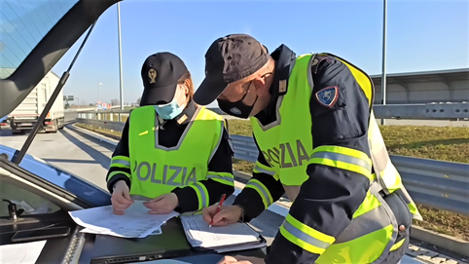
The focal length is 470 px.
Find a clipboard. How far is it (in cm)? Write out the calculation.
Position in the image: (220, 236)
Edges: (184, 231), (266, 243)
Apparent span = √((266 − 184)² + (243 − 231)²) = 83 px
Actual span ≈ 23.7 cm
Depth = focal length × actual span ÷ apparent span = 470 × 23.7 ÷ 83 = 134.2 cm
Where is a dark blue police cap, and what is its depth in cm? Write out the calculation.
Position in the image: (230, 64)
Edges: (194, 97), (256, 40)
Apparent span = √((256 − 194)² + (97 − 40)²) = 84 px
Actual span ≈ 21.6 cm
Depth = focal length × actual span ÷ apparent span = 470 × 21.6 ÷ 84 = 120.9 cm
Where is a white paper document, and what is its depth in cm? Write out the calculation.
Position in the image: (121, 222)
Edges: (72, 218), (178, 214)
Apparent span = √((178 − 72)² + (218 − 214)²) = 106 px
Actual span ≈ 33.3 cm
Depth = focal length × actual span ÷ apparent span = 470 × 33.3 ÷ 106 = 147.7 cm
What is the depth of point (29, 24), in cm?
130.7
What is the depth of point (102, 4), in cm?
137.1
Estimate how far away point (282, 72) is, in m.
1.24
